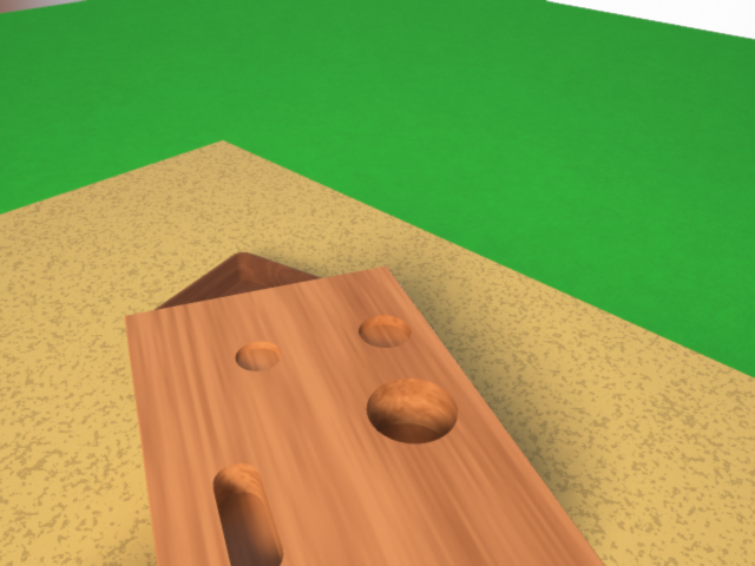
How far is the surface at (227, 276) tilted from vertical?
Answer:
About 0°
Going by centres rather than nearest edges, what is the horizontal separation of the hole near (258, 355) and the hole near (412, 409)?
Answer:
About 58 millimeters
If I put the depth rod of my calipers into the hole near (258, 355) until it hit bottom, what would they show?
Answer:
About 3 millimeters
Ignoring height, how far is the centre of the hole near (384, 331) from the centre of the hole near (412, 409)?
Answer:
About 41 millimeters
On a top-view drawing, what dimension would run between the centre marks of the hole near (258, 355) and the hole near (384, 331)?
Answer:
About 46 millimeters
